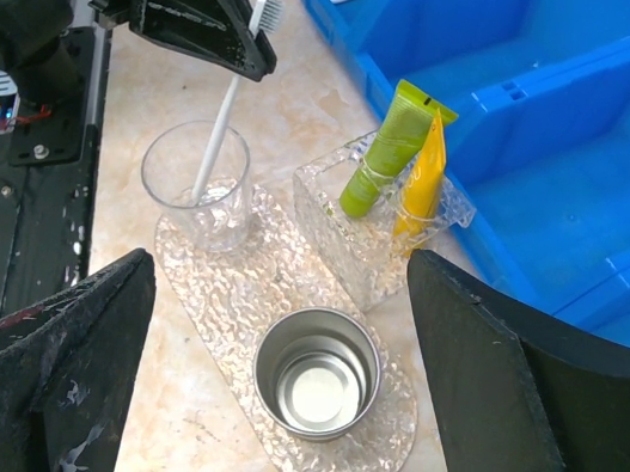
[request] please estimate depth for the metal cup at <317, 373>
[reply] 35.9 cm
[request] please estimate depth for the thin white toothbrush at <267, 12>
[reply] 29.9 cm
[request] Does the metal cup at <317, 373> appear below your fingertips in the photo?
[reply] Yes
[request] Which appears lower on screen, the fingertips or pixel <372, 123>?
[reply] The fingertips
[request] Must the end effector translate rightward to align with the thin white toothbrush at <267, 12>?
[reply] No
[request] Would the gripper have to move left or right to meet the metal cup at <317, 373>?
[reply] Right
